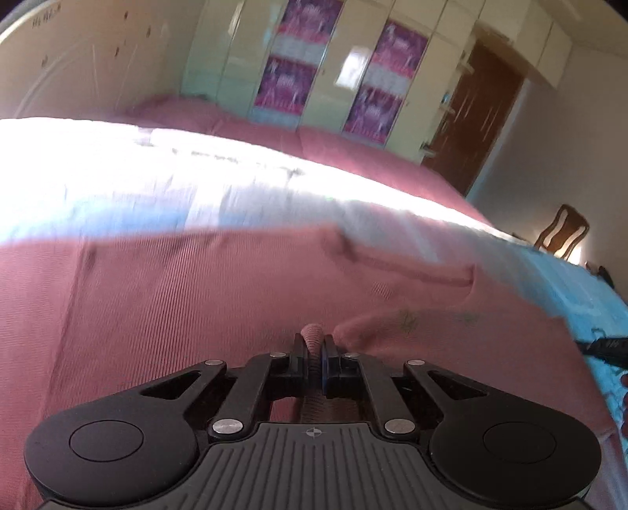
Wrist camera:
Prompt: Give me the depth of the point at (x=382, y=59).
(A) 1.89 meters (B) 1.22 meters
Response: A

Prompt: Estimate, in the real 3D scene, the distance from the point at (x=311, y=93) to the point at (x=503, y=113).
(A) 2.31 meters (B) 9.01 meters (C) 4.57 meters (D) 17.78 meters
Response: A

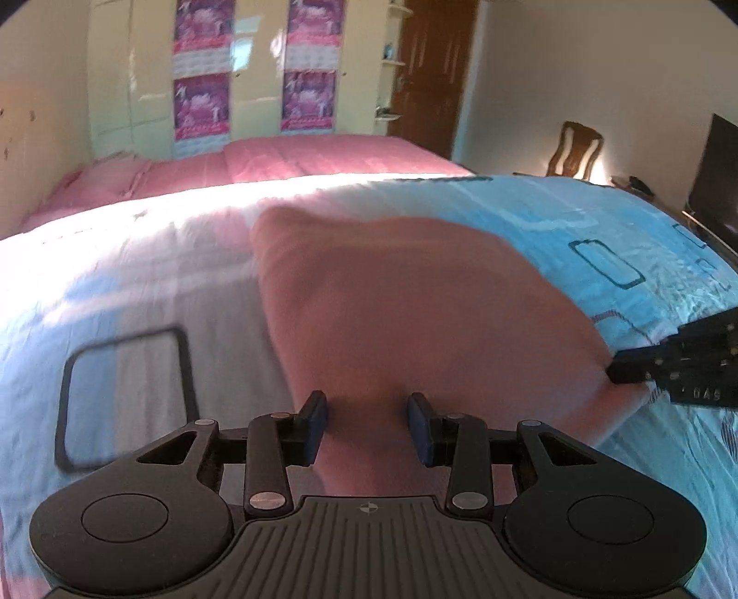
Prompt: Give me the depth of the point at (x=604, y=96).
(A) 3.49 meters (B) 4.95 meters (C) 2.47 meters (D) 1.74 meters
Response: D

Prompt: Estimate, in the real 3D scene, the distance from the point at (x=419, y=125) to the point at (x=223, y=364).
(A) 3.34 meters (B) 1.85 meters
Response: A

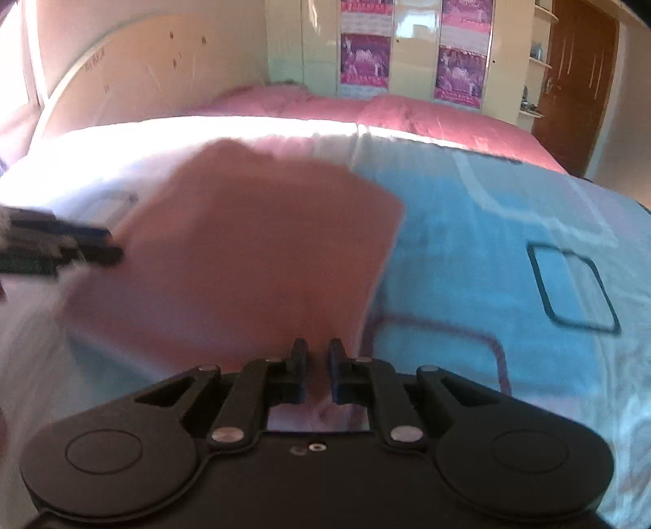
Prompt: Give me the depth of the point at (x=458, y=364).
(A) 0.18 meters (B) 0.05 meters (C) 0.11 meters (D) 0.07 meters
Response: A

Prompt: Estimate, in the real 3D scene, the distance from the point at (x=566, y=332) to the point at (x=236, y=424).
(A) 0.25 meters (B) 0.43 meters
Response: A

